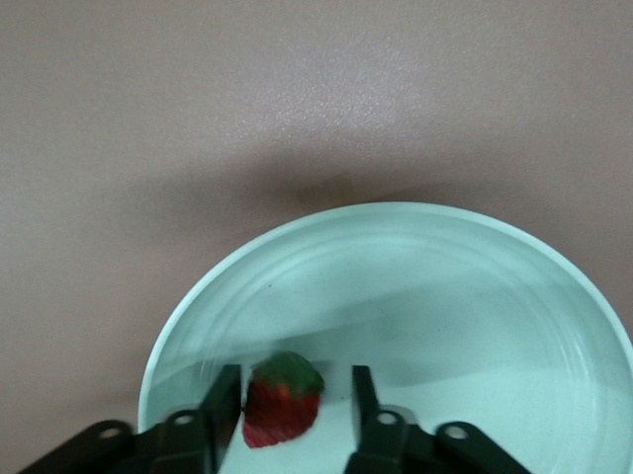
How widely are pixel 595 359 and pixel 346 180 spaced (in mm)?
122

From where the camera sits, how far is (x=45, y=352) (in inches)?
6.74

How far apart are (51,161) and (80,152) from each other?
1.3 centimetres

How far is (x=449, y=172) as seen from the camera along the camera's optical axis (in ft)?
0.49

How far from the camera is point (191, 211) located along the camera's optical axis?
0.15 metres

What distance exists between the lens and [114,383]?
17.4 centimetres

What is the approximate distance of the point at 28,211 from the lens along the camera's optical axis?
6.19 inches

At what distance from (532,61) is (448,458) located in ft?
0.45

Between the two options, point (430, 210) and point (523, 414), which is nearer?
point (430, 210)

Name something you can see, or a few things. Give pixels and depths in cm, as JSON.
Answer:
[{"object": "strawberry", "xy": [283, 401], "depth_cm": 13.8}]

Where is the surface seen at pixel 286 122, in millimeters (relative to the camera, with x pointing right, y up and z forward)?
(-13, 46, 147)

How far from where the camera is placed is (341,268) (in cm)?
15.3

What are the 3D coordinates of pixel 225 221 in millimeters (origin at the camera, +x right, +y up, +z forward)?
(-38, 8, 156)

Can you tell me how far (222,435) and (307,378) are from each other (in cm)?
3.5

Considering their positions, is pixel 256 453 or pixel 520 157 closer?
pixel 520 157

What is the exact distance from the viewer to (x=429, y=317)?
15.8cm

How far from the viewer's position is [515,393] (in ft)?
0.53
